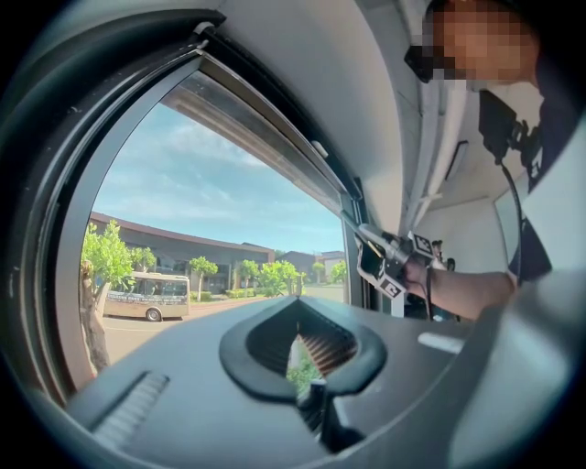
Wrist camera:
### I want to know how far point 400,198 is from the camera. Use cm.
Somewhere near 85.6 centimetres.

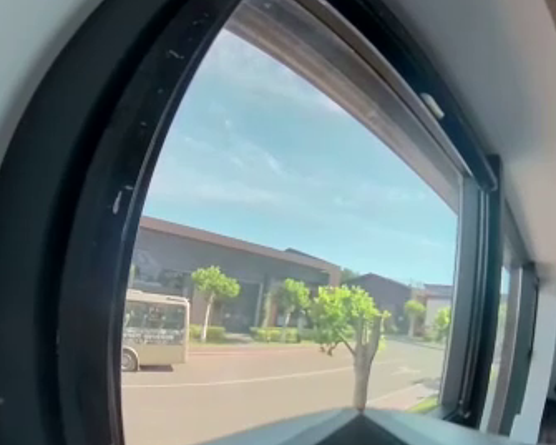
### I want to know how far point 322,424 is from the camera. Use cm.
Somewhere near 7.2 centimetres.

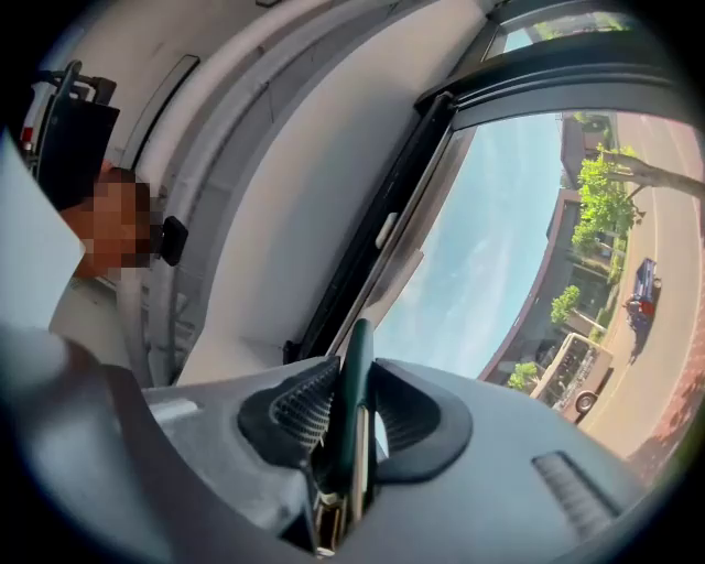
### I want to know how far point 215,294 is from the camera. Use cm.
Somewhere near 35.8 centimetres.

